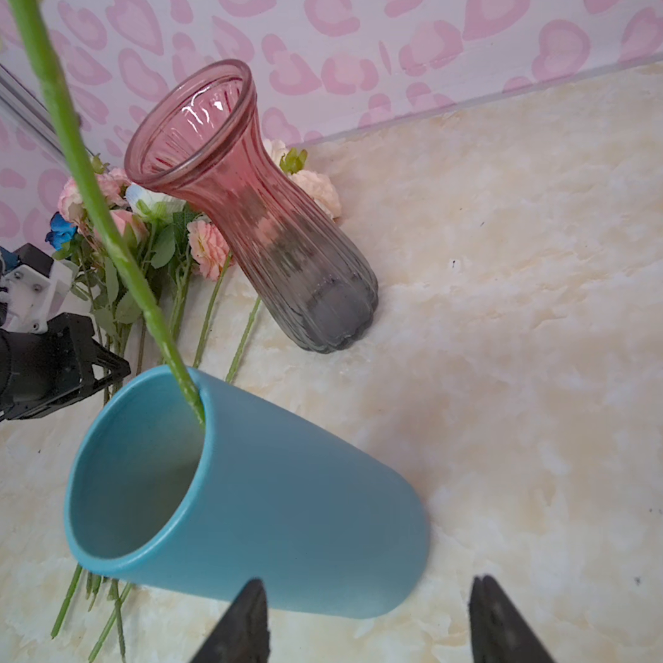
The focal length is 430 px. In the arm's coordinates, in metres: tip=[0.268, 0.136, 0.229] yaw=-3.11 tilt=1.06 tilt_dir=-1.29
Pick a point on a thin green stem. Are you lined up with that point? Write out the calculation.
Thin green stem: pixel (237, 359)
Spot straight below the gripper: (505, 618)
Gap right in the image ≈ -0.241 m
Gap up in the image ≈ 0.234 m
Image right, in the arm's axes = (cos(yaw), sin(yaw)) = (cos(-3.11), sin(-3.11)) = (-1.000, -0.032)
Image up, in the arm's axes = (-sin(yaw), cos(yaw)) = (0.032, -1.000)
Move = gap right × image right + gap up × image up = -0.241 × (-1.000, -0.032) + 0.234 × (0.032, -1.000) = (0.248, -0.226) m
New position = tip + move = (0.268, 0.136) + (0.248, -0.226) = (0.516, -0.090) m
Distance to move = √(0.248² + (-0.226)²) = 0.336 m
Lined up (within 0.02 m)? 0.336 ≥ 0.02, so no
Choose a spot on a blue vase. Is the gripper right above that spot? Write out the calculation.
Blue vase: pixel (199, 509)
Spot straight below the gripper: (505, 618)
Gap right in the image ≈ -0.060 m
Gap up in the image ≈ 0.027 m
Image right, in the arm's axes = (cos(yaw), sin(yaw)) = (cos(-3.11), sin(-3.11)) = (-1.000, -0.032)
Image up, in the arm's axes = (-sin(yaw), cos(yaw)) = (0.032, -1.000)
Move = gap right × image right + gap up × image up = -0.060 × (-1.000, -0.032) + 0.027 × (0.032, -1.000) = (0.061, -0.025) m
New position = tip + move = (0.268, 0.136) + (0.061, -0.025) = (0.329, 0.111) m
Distance to move = √(0.061² + (-0.025)²) = 0.066 m
Lined up (within 0.02 m)? 0.066 ≥ 0.02, so no
